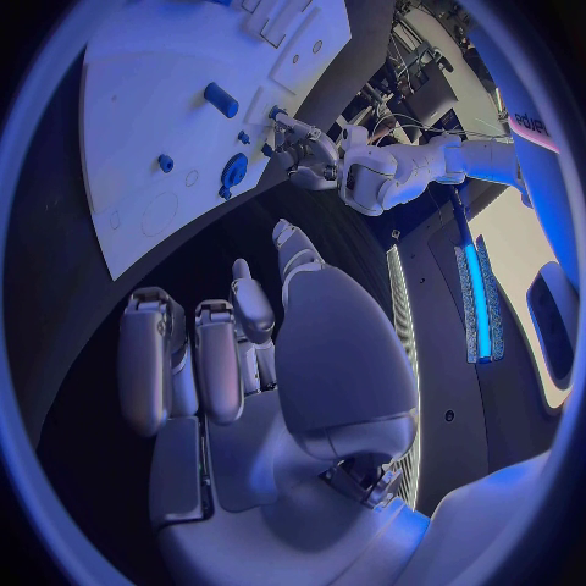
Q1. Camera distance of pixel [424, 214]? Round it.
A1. Depth: 7 ft.

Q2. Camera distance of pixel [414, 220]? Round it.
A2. Depth: 8 ft.

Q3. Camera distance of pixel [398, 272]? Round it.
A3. Depth: 7 ft.

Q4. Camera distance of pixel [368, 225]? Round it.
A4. Depth: 8 ft.

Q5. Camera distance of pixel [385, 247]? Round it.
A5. Depth: 9 ft.

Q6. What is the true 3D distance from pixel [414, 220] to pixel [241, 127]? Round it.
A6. Somewhere around 11 ft.

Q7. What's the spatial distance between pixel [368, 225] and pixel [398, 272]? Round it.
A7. I get 3 ft.

